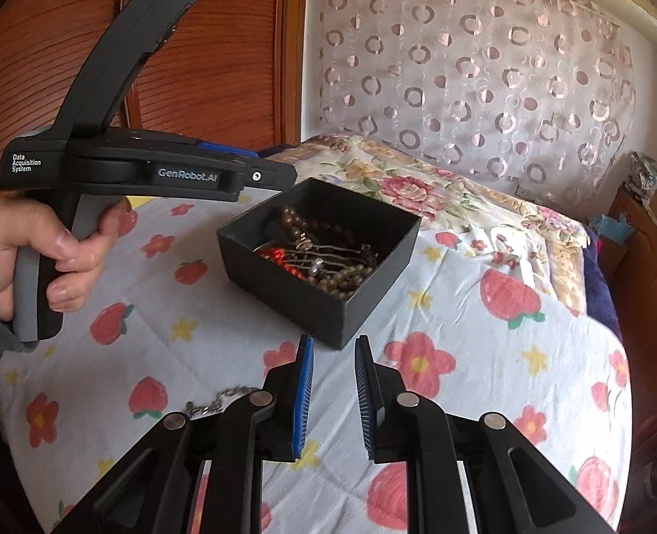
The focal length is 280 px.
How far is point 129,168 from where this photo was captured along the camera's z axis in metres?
0.087

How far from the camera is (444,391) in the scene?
0.180 m

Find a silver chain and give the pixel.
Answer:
(216, 402)

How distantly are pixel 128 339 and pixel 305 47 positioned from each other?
7.779 feet

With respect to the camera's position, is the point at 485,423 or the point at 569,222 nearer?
the point at 485,423

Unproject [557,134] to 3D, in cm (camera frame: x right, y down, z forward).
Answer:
(146.7, -87.2, 123.6)

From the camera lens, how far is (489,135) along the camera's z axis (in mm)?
1528

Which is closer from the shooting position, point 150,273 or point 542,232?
point 150,273

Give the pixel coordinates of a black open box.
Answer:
(368, 305)

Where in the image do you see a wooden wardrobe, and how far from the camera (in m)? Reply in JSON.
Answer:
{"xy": [197, 56], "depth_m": 0.698}

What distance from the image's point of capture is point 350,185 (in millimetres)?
1014

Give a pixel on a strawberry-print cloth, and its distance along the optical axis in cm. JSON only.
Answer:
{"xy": [474, 379], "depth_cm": 18.6}

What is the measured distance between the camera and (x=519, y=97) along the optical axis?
1.257m

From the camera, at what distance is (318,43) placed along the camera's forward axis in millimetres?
1681

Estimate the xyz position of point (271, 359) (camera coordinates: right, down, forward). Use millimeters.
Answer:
(-42, 68, 199)

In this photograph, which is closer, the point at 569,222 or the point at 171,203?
the point at 171,203

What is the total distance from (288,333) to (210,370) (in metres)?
0.068

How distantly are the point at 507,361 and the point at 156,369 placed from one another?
286mm

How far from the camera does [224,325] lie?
220mm

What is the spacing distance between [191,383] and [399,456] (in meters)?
0.169

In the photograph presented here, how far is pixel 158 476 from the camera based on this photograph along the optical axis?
4.5cm
